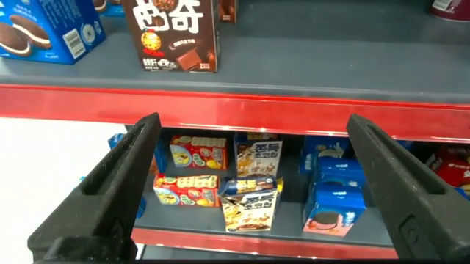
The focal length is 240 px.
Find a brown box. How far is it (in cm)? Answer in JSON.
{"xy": [173, 25], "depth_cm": 23.1}
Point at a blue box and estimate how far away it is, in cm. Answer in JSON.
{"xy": [335, 206], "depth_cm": 44.1}
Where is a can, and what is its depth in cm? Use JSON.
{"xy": [456, 11], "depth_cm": 36.6}
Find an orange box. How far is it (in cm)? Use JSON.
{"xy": [188, 191], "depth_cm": 52.1}
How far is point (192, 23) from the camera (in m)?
0.23
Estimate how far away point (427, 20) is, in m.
0.37
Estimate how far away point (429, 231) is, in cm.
7.1
